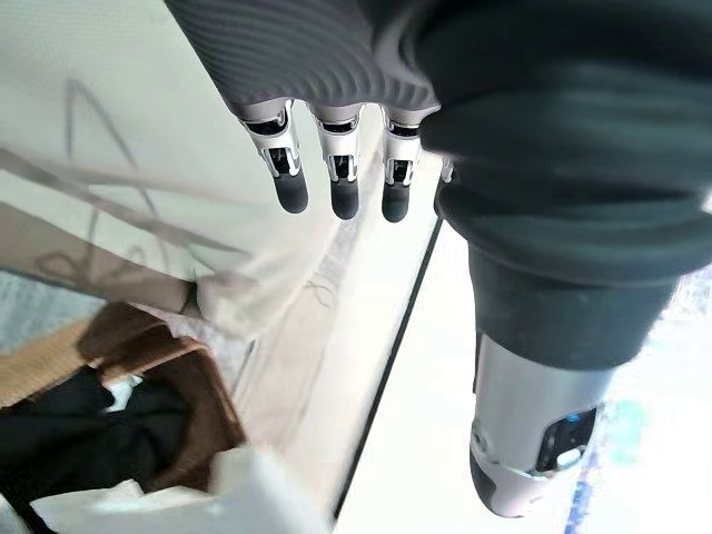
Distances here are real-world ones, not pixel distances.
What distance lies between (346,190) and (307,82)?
0.094 m

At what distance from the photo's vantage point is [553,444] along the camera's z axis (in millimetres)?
72

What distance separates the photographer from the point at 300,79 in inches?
3.14

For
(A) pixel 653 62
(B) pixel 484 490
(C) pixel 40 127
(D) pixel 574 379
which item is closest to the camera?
(A) pixel 653 62

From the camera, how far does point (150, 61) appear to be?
0.842ft

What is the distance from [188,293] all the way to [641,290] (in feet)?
1.983

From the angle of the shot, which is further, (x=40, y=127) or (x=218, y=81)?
(x=40, y=127)

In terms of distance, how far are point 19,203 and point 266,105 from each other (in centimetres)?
38.7

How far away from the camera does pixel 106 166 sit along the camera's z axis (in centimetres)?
31.9

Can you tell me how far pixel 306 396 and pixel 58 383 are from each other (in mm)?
962

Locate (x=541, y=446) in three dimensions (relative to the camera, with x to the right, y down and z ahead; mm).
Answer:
(35, 32, 72)

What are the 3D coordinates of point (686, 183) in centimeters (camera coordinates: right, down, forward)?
(4.6, -1.5, 5.0)

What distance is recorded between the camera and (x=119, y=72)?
9.91 inches

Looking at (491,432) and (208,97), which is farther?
(208,97)

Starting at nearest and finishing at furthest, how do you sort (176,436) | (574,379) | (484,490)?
(574,379)
(484,490)
(176,436)

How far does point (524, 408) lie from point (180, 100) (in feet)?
1.102

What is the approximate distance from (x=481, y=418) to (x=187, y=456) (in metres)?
0.705

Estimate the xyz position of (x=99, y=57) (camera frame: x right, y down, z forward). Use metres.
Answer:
(-0.186, -0.162, 0.240)

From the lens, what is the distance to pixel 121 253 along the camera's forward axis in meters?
0.439

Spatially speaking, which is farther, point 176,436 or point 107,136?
point 176,436

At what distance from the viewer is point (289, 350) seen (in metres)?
1.239

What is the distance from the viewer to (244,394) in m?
1.090

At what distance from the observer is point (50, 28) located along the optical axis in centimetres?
21.5
